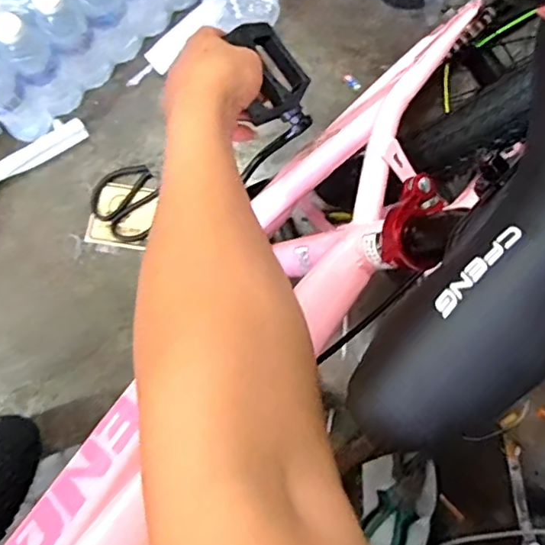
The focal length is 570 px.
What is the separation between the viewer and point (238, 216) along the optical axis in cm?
30.7

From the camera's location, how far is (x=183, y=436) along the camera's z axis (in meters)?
0.218

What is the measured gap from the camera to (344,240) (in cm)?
37.9

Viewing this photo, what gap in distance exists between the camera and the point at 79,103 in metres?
0.858

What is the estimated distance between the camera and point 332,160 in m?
0.484

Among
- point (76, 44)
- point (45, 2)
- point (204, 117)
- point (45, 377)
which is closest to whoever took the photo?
point (204, 117)

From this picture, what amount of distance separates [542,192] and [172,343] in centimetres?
15.9

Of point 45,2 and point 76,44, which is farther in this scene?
point 76,44

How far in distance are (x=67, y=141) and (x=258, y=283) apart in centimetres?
67.0

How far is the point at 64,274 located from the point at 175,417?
66.3 cm

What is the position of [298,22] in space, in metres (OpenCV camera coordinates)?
(0.041, -0.405, 0.873)

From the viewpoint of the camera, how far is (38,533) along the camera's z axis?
1.103 ft

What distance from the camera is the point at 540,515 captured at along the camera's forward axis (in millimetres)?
770

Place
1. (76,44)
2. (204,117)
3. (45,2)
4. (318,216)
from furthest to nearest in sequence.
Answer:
1. (76,44)
2. (45,2)
3. (318,216)
4. (204,117)

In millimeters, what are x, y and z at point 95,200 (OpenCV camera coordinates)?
(-264, -110, 835)

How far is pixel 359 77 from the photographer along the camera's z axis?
871mm

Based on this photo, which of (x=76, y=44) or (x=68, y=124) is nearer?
(x=76, y=44)

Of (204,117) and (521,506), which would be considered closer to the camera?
(204,117)

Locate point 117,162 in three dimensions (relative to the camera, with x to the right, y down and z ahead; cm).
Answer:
(-23.4, -16.7, 83.6)

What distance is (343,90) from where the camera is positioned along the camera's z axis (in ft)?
2.852

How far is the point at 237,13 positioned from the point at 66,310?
49.5cm

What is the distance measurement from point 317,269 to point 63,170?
1.985 ft

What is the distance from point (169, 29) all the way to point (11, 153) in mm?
312
